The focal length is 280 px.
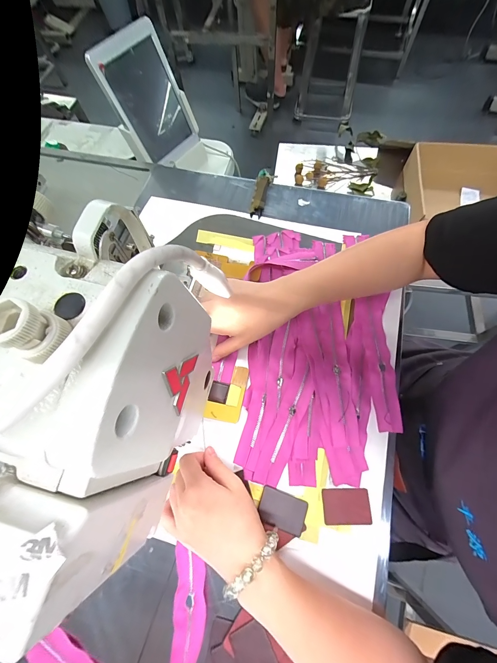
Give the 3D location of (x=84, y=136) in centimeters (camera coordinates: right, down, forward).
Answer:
(-44.5, -53.0, 75.3)

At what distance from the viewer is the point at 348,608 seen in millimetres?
253

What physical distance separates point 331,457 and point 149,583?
0.282 meters

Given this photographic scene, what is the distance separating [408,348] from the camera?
1.714ft

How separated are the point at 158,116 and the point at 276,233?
402 millimetres

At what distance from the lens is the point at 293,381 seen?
0.349 m

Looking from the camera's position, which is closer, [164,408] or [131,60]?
[164,408]

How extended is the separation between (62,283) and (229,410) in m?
0.261

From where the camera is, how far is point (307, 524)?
1.002 feet

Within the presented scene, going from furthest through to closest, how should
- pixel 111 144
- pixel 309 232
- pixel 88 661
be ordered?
1. pixel 111 144
2. pixel 309 232
3. pixel 88 661

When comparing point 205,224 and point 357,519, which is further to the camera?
point 205,224

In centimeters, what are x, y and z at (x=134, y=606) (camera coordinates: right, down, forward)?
(-13.4, 32.4, 32.6)

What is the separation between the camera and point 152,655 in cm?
30.6

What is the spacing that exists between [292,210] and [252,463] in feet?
1.285

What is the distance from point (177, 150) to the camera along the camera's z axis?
0.641 metres

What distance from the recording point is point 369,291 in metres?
0.352

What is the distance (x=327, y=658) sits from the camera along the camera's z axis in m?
0.220

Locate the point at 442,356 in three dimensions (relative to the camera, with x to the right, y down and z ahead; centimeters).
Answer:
(33.4, 4.4, 47.8)

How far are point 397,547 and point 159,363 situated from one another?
49.8 cm

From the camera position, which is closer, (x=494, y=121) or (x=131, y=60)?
(x=131, y=60)

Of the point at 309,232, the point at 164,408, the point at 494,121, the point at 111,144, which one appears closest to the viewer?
the point at 164,408

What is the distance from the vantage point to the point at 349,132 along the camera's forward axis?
861mm

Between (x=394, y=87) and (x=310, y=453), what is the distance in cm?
275.8
